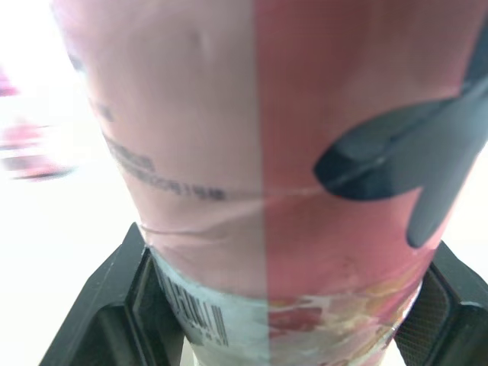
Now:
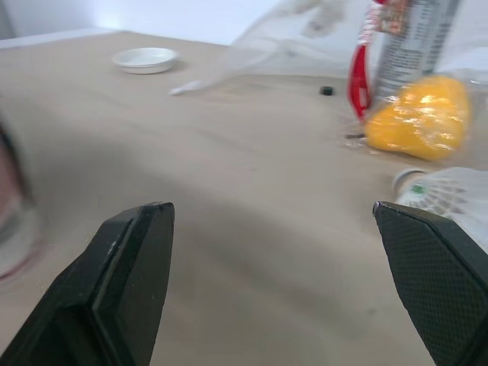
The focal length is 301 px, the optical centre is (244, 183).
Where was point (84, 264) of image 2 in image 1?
on the gripper
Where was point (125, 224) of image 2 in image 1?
on the gripper
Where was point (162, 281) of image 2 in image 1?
on the gripper
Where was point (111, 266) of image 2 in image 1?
on the gripper
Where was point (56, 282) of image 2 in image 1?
on the gripper
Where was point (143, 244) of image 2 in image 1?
on the gripper
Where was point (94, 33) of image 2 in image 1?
out of view
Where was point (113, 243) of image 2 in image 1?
on the gripper
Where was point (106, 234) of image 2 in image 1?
on the gripper
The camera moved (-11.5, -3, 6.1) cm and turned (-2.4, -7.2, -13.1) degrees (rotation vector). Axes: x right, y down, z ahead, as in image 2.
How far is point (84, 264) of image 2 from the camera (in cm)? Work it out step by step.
Same point in image 1: it moves with the camera, so can't triangulate
Estimated depth ~ 6.0 cm
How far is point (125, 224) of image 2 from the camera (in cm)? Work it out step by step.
Same point in image 1: it moves with the camera, so can't triangulate
Estimated depth ~ 7.2 cm
